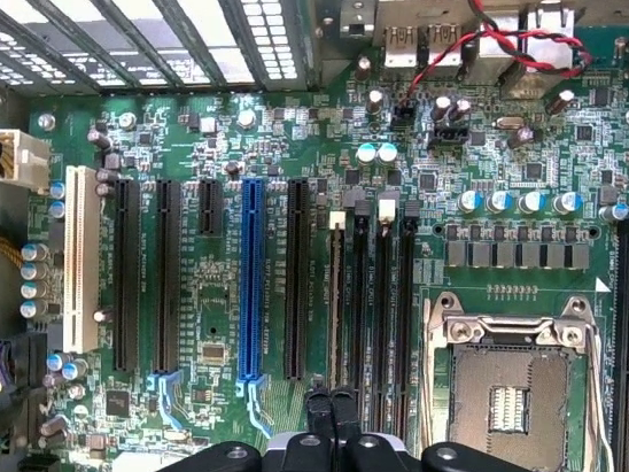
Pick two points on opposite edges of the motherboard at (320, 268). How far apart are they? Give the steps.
Physical span ≈ 27.1 cm
Endpoints: (23, 275), (618, 262)
Span in the image = √((618 - 23)² + (275 - 262)²) = 595 px
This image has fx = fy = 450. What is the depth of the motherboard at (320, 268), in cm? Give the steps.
Depth = focal length × physical span / span in the image = 450 × 27.1 / 595 = 20.5 cm
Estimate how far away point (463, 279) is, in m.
0.201
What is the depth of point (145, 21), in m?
0.155
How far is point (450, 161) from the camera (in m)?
0.202
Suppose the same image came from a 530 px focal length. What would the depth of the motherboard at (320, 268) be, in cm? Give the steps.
Depth = focal length × physical span / span in the image = 530 × 27.1 / 595 = 24.1 cm
